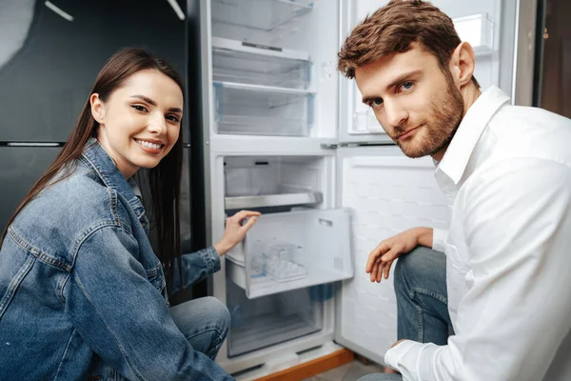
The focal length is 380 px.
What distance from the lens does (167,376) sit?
2.44 feet

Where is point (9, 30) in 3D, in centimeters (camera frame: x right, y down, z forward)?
(-77, -44, 106)

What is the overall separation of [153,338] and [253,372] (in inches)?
38.0

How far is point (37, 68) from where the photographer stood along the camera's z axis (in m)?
1.10

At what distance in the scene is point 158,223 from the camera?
4.00 feet

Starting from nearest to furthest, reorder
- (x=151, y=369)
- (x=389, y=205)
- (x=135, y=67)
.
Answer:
(x=151, y=369) → (x=135, y=67) → (x=389, y=205)

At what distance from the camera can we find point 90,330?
72 centimetres

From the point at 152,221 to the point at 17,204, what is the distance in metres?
0.38

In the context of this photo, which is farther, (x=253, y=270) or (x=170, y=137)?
(x=253, y=270)

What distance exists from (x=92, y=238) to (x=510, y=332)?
2.31ft

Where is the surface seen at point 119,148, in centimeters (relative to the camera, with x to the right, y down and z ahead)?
(-39, -10, 90)

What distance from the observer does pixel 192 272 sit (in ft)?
4.23

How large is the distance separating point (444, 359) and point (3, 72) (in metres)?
1.29

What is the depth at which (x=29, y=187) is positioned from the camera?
113 centimetres

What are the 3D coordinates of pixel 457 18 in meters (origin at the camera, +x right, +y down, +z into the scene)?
(0.54, -0.54, 1.20)

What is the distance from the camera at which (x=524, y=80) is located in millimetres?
1058

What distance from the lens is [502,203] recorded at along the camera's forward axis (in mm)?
587

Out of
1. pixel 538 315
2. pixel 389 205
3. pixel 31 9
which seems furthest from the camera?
pixel 389 205

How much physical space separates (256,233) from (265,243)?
0.06 meters

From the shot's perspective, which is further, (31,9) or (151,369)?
(31,9)

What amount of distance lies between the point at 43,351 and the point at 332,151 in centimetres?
127

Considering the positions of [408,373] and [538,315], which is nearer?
[538,315]

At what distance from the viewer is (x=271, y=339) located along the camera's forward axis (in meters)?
1.70
